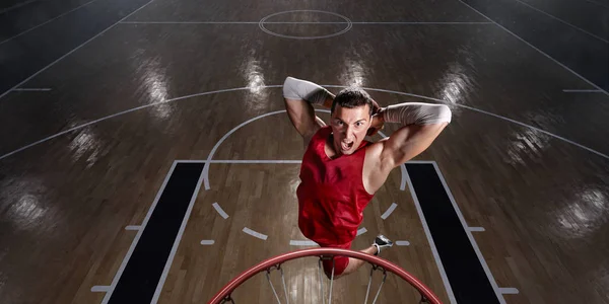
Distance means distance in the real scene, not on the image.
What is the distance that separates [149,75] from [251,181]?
4.60 metres

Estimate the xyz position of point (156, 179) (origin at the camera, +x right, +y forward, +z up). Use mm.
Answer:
(-2066, 5262, -391)

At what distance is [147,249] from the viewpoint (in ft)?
13.8

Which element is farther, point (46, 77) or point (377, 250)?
point (46, 77)

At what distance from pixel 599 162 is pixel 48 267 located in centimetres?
738

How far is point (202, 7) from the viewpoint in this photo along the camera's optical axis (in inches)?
527

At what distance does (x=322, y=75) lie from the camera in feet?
27.3

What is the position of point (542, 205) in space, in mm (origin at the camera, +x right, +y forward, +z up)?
(3061, 4836, -685)

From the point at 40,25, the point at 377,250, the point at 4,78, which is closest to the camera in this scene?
the point at 377,250

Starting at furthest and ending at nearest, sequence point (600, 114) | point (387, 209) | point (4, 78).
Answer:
point (4, 78) > point (600, 114) > point (387, 209)

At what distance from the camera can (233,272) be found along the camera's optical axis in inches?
157

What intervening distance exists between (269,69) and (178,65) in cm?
218

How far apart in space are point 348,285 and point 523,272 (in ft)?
6.18

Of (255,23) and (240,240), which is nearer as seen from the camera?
(240,240)

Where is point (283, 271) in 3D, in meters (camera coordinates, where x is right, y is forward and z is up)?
(-0.22, 3.96, -1.26)

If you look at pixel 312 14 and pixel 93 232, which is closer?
pixel 93 232

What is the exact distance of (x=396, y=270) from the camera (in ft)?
8.63

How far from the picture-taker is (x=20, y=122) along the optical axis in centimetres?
655

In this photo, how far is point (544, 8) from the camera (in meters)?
13.4

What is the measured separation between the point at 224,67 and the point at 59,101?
341 cm

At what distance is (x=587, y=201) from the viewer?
4898 millimetres

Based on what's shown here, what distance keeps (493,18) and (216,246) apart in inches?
463

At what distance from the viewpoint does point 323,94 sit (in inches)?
109
